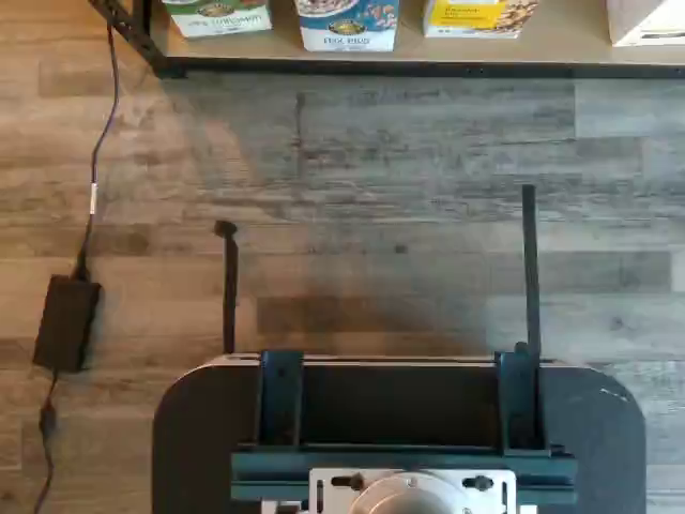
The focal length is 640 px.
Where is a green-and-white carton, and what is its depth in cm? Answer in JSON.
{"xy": [200, 18], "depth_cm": 84.9}
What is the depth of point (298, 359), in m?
0.64
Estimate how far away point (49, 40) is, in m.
1.00
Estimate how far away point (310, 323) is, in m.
0.99
